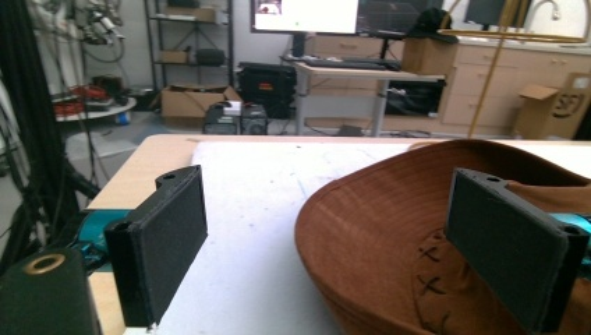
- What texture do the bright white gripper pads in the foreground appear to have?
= The gripper pads in the foreground are black, not white.
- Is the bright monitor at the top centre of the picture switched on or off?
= On
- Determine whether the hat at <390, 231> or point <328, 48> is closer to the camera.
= hat at <390, 231>
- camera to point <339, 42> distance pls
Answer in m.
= 2.60
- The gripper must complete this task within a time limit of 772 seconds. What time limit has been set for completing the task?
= 772 seconds
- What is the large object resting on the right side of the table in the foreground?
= It is a brown hat with a wide brim and dark cross-stitching.
